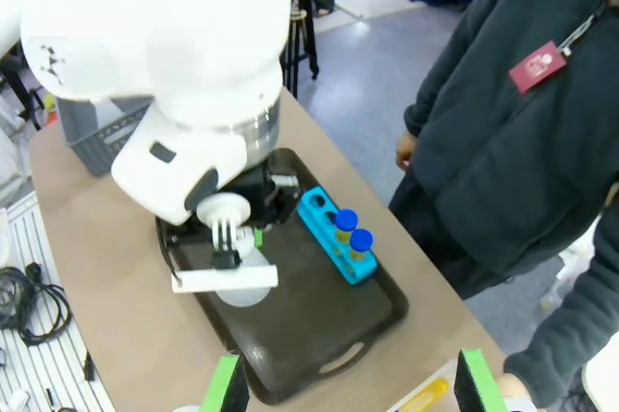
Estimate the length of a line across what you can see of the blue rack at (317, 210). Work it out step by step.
Physical span ≈ 17.4 cm
Edge pixels: (303, 194), (367, 277)
Apparent span = √((367 - 303)² + (277 - 194)²) = 105 px
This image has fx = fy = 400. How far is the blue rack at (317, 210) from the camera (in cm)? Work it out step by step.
Distance = focal length · physical span / apparent span = 400 · 17.4 / 105 = 66.3 cm
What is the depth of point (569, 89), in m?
0.415
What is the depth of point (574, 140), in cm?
43.9
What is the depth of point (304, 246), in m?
0.680
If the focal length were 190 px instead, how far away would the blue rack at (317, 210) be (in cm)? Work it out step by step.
Distance = focal length · physical span / apparent span = 190 · 17.4 / 105 = 31.5 cm
